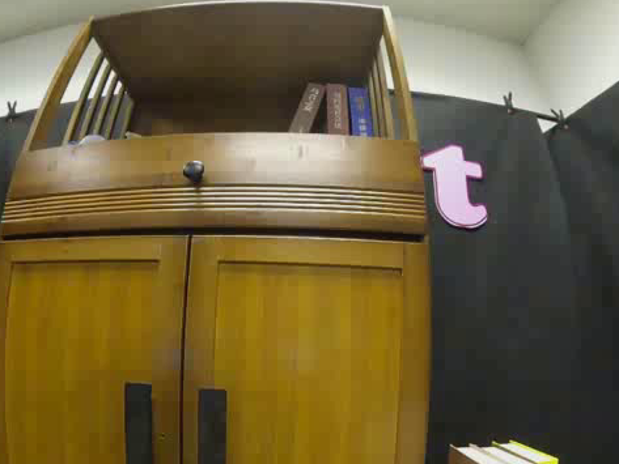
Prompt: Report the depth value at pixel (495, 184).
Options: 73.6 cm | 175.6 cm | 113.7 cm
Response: 113.7 cm

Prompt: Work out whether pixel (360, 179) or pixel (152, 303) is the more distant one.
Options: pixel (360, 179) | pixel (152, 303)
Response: pixel (360, 179)

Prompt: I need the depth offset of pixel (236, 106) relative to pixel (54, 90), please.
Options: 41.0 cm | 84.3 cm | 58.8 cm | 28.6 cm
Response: 41.0 cm

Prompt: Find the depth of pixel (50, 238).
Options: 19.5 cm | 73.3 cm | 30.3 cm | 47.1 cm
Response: 47.1 cm

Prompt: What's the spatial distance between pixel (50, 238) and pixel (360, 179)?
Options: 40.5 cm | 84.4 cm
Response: 40.5 cm

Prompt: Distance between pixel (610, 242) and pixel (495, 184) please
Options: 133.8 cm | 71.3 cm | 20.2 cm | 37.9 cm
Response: 37.9 cm

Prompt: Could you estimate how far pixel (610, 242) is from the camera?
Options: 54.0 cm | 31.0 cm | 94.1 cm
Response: 94.1 cm

